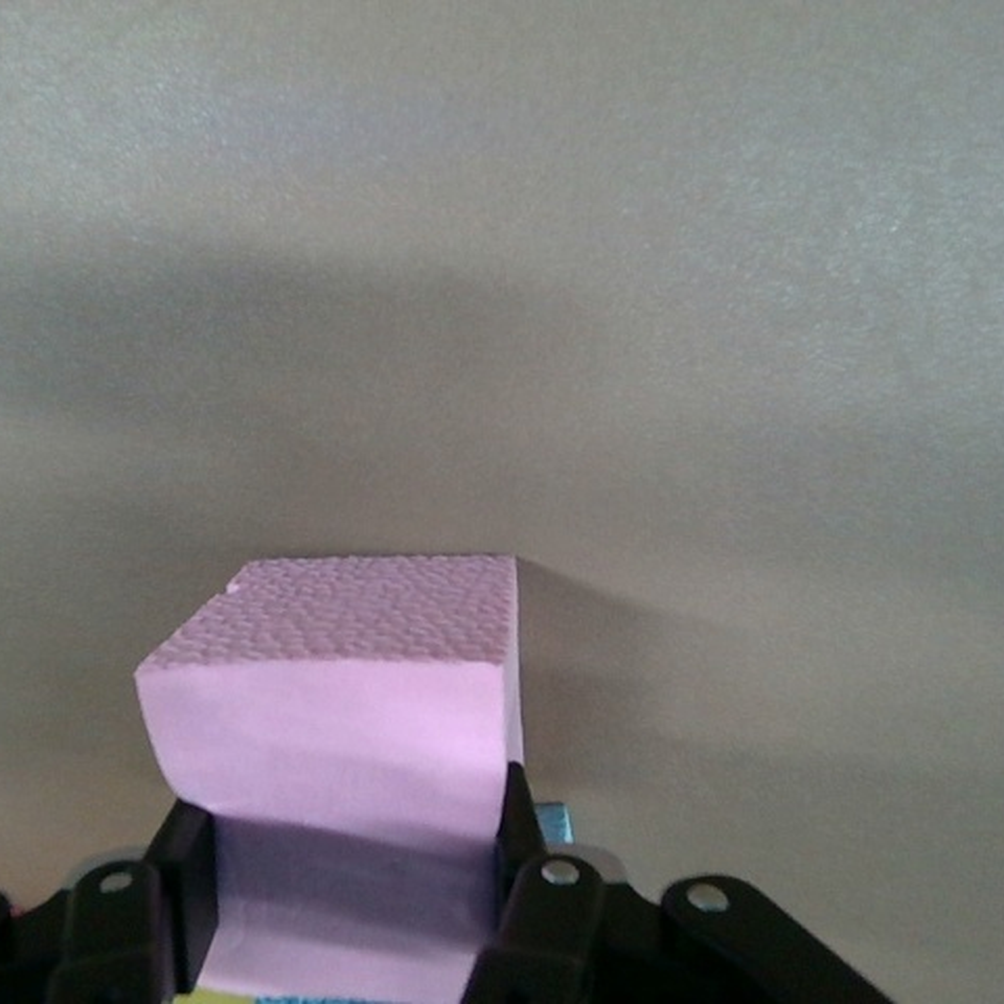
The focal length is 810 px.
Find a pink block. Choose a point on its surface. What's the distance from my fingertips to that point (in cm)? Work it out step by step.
Where the fingertips would meet: at (359, 800), depth ≈ 16.4 cm
Pink block: at (331, 705), depth ≈ 12.2 cm
Ahead = object depth - fingertip depth = 12.2 - 16.4 = -4.2 cm
Right of the fingertips ≈ -0.1 cm
Down from the fingertips ≈ -2.9 cm
Distance = √(ahead² + right² + down²) = √((-4.2)² + (-0.1)² + (-2.9)²) = 5.1 cm
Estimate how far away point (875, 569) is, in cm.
16.3
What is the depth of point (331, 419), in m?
0.17
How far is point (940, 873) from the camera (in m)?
0.18
